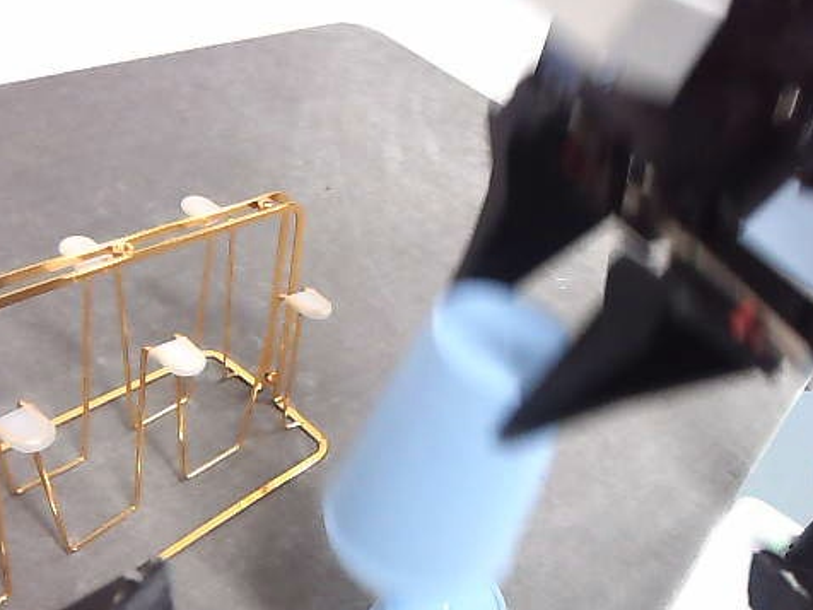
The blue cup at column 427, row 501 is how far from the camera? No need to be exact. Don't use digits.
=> Two hundred sixty-nine millimetres
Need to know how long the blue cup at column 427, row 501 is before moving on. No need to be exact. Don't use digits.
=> One hundred twenty-two millimetres
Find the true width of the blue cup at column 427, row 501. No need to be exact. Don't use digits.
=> Sixty-six millimetres
